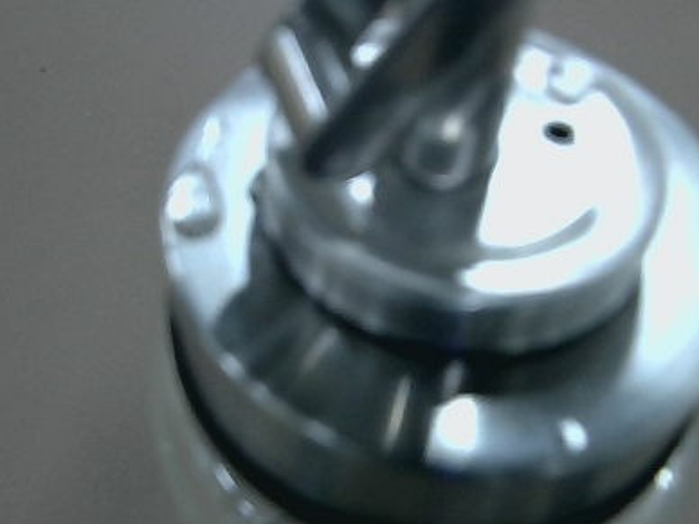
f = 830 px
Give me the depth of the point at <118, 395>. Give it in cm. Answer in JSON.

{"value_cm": 24}

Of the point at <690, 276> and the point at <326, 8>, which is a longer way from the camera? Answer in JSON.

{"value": "point at <690, 276>"}

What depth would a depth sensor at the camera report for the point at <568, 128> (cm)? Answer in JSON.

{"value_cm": 7}

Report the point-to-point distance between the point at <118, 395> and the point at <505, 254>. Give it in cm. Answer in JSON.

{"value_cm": 20}

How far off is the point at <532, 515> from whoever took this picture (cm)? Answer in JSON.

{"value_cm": 7}

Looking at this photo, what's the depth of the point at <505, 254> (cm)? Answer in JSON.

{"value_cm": 6}

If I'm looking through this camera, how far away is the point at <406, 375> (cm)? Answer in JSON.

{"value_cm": 7}

